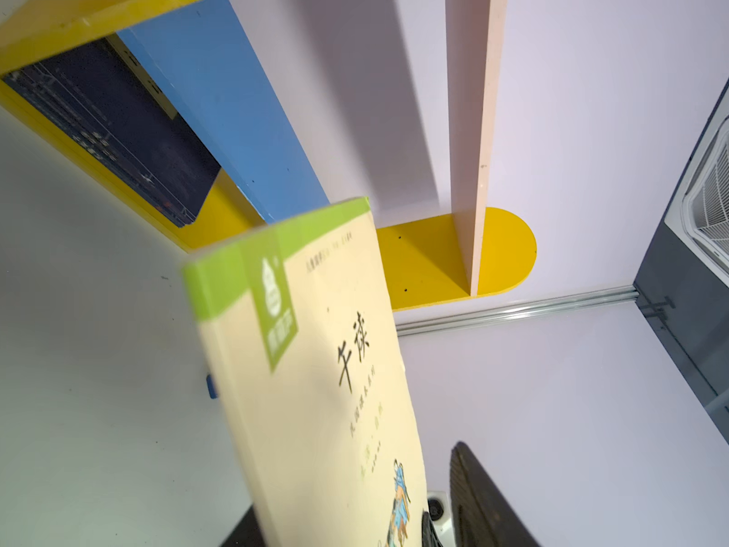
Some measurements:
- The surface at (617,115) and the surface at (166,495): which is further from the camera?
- The surface at (617,115)
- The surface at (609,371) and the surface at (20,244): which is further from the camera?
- The surface at (609,371)
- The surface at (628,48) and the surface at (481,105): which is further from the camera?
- The surface at (628,48)
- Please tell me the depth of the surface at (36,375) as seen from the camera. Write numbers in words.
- Twenty-seven centimetres
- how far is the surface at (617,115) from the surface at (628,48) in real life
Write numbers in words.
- Eleven centimetres
